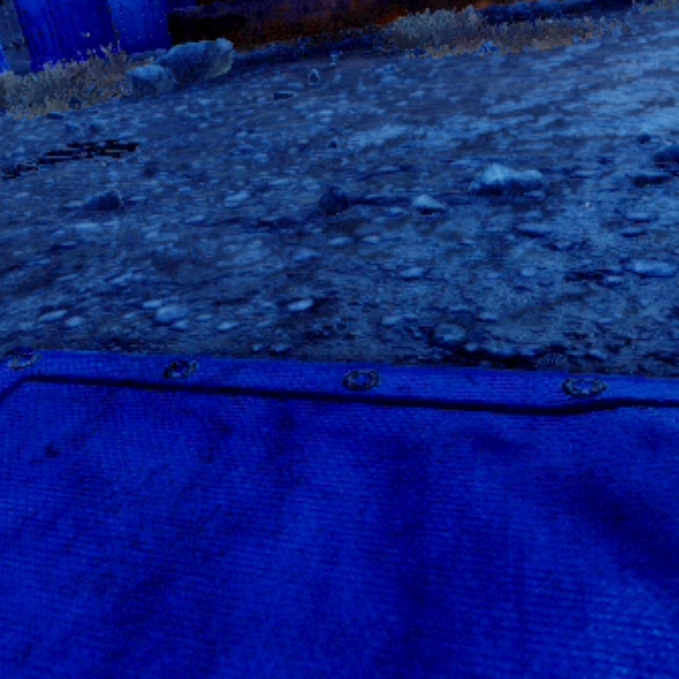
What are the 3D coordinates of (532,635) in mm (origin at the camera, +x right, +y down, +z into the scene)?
(213, 330, 755)

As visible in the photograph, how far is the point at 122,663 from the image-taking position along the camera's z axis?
0.77m

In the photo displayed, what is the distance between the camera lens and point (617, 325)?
1349 mm

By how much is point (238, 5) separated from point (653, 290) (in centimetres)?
665

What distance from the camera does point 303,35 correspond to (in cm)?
706

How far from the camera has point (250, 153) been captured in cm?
327

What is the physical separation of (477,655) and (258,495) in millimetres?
392

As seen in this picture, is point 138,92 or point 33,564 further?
point 138,92

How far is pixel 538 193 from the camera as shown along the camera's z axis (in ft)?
6.88

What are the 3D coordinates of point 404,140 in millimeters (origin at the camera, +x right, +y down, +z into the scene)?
(297, -941, 3051)

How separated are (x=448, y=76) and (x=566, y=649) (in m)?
4.36

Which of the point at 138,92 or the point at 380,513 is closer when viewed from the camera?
the point at 380,513

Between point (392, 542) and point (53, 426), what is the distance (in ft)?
2.31

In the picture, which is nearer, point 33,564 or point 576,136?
point 33,564

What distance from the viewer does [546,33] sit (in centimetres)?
532

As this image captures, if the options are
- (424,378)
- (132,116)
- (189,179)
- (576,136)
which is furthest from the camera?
(132,116)

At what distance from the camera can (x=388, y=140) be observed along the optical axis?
310cm

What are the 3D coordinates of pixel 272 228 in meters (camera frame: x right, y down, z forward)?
(-0.23, -0.38, 2.15)

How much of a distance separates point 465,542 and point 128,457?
1.91ft

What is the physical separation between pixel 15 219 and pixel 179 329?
152 cm

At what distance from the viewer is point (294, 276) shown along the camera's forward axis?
1.76m

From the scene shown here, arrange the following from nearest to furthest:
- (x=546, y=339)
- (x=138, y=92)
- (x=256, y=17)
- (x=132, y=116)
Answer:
1. (x=546, y=339)
2. (x=132, y=116)
3. (x=138, y=92)
4. (x=256, y=17)

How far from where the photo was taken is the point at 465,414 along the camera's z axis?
1.11 meters
